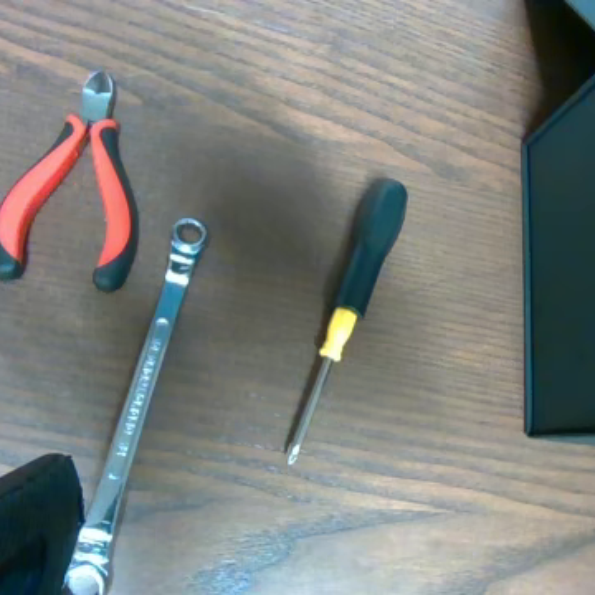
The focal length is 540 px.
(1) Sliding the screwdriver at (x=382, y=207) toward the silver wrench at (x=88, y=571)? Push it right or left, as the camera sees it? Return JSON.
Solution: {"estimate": "left"}
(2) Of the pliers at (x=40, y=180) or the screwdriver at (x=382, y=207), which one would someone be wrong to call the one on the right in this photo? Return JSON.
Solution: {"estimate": "the pliers"}
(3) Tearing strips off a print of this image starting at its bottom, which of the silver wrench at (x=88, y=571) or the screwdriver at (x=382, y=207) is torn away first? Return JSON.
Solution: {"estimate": "the silver wrench"}
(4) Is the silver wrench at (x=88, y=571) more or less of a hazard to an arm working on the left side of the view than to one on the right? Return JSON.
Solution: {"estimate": "more"}
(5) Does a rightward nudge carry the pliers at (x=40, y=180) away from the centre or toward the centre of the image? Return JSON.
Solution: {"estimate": "toward the centre"}
